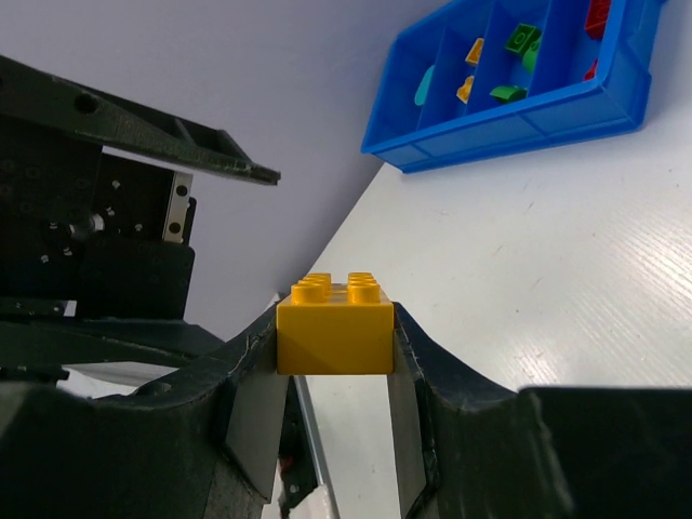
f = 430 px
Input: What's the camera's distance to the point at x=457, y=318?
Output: 19.1 inches.
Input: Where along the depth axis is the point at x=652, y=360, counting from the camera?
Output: 12.6 inches.
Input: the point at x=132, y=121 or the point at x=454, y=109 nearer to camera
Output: The point at x=132, y=121.
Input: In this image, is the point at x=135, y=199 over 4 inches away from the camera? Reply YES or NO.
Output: YES.
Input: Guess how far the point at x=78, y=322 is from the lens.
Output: 7.3 inches.
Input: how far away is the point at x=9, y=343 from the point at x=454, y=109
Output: 22.0 inches.
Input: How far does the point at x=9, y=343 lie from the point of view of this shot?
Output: 6.6 inches.
